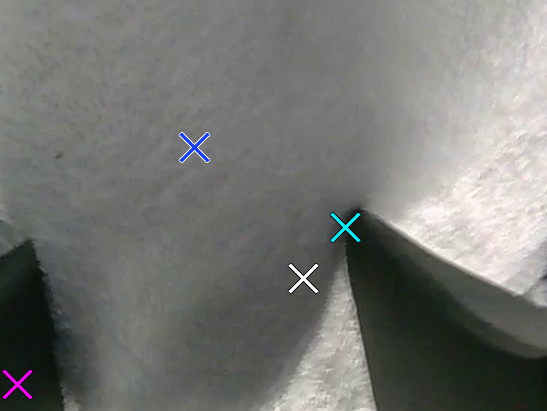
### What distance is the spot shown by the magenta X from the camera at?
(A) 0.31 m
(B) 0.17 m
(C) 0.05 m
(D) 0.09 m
(D)

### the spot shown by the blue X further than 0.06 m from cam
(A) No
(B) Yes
(B)

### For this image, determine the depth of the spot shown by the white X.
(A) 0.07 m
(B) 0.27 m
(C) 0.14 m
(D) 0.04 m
(C)

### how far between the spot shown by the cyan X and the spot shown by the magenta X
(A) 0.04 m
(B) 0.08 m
(B)

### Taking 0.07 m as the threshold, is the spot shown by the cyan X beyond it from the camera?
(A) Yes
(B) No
(A)

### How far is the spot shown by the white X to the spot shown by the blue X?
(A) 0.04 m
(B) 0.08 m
(A)

